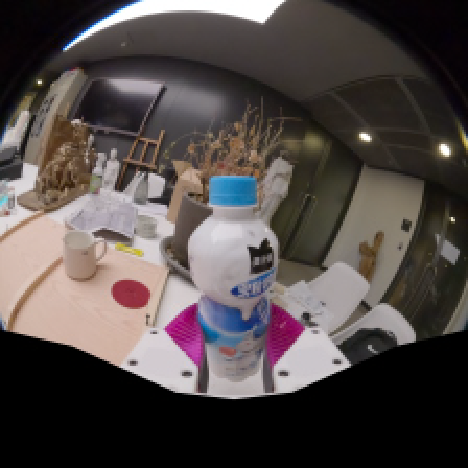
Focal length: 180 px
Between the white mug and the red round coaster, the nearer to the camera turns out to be the white mug.
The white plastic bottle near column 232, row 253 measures four centimetres across.
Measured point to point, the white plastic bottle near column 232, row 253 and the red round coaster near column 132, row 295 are thirty-four centimetres apart.
